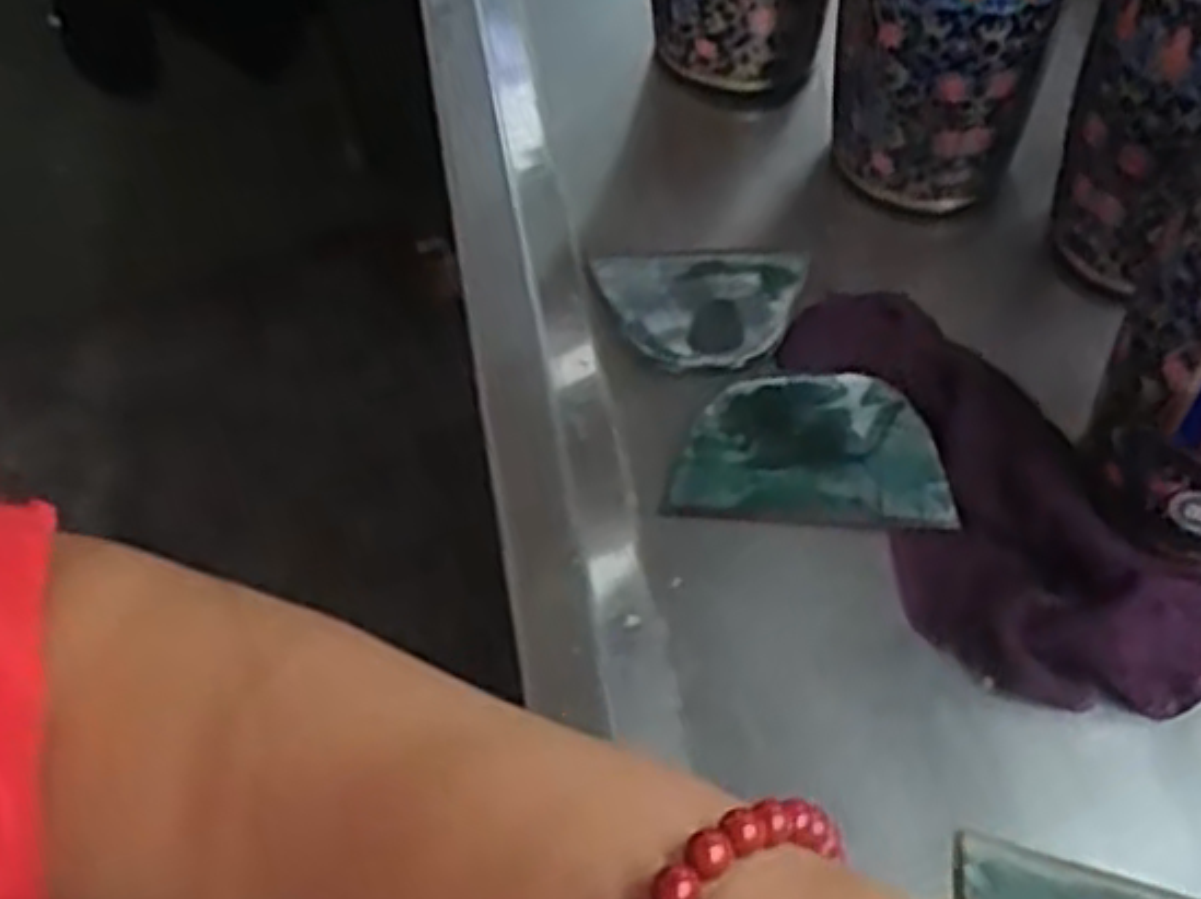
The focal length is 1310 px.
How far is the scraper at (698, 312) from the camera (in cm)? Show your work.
Edge pixels: (593, 286), (806, 278)
Physical size ≈ 7.9 cm
Size in pixels = √((806 − 593)² + (286 − 278)²) = 213 px
Distance = focal length × physical size ÷ size in pixels = 1310 × 7.9 ÷ 213 = 48.6 cm
